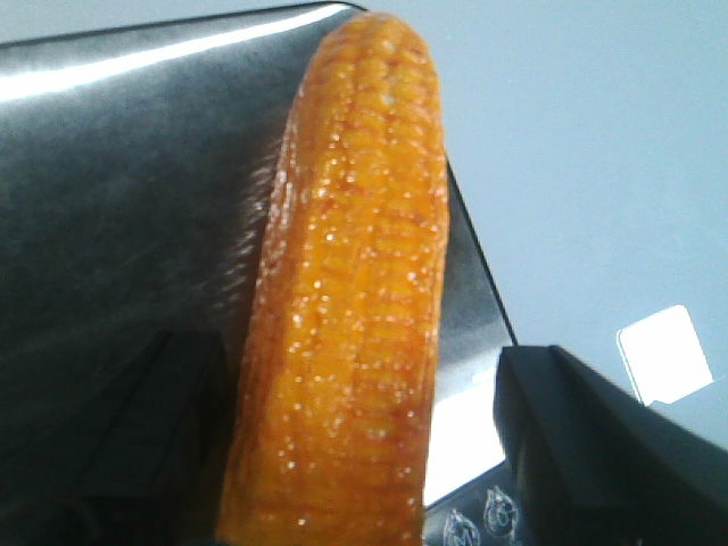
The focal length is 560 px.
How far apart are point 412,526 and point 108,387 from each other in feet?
0.185

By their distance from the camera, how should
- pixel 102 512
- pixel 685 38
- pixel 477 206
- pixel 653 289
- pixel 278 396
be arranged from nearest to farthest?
pixel 102 512, pixel 278 396, pixel 477 206, pixel 653 289, pixel 685 38

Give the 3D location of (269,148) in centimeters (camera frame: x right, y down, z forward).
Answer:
(-2.5, -2.6, 14.4)

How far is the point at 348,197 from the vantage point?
10.9 centimetres

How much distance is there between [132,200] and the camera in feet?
0.425

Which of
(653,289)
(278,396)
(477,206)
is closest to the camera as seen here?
(278,396)

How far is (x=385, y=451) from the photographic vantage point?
9.8 centimetres

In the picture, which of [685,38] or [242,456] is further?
[685,38]

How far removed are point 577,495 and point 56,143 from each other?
0.123m

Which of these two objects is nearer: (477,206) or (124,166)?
(124,166)

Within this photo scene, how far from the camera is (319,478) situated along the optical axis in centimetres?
9.4

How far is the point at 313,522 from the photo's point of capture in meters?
0.093

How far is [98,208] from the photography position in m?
0.126

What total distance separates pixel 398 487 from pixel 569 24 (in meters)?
0.221

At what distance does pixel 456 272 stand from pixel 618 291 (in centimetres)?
10.4

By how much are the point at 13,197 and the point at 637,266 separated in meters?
0.220

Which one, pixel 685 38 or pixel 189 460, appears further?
pixel 685 38

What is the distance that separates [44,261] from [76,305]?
0.012m

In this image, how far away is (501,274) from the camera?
0.681ft

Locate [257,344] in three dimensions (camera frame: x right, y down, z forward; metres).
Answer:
(-0.020, 0.018, 0.106)

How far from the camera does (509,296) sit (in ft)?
0.679

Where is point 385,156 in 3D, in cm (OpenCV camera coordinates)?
(0.4, -1.8, 11.2)

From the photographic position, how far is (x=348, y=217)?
107 mm
